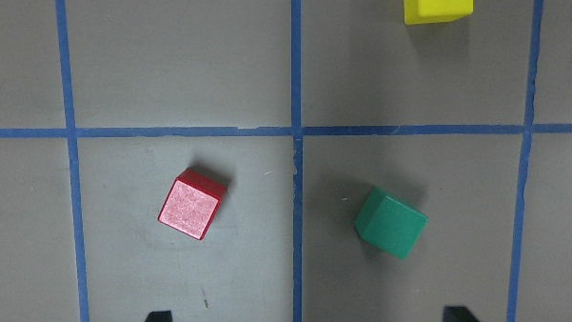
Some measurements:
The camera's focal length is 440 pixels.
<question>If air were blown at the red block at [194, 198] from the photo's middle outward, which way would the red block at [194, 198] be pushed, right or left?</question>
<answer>left</answer>
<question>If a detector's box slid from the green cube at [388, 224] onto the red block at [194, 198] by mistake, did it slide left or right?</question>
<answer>left</answer>
